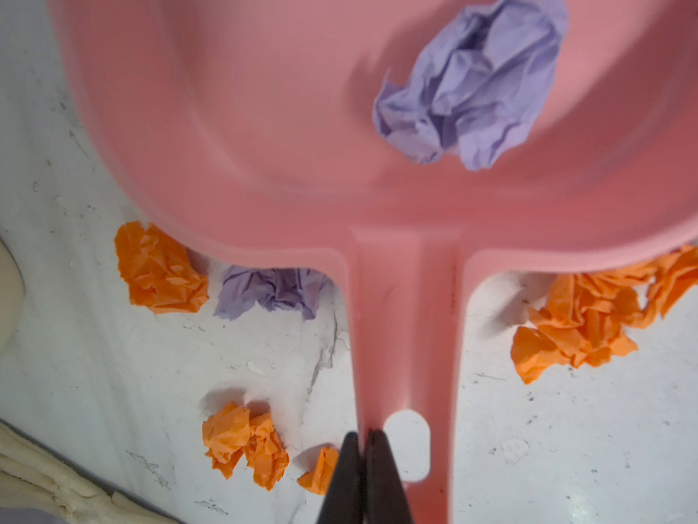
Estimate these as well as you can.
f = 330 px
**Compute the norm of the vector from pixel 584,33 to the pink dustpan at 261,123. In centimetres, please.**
About 8.5cm.

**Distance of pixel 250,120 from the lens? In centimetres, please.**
About 9.9cm.

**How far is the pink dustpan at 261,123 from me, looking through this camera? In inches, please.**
About 3.9in.

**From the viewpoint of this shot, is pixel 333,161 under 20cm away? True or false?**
True.

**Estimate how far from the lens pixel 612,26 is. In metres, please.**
About 0.074m.

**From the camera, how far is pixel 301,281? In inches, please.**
About 4.7in.

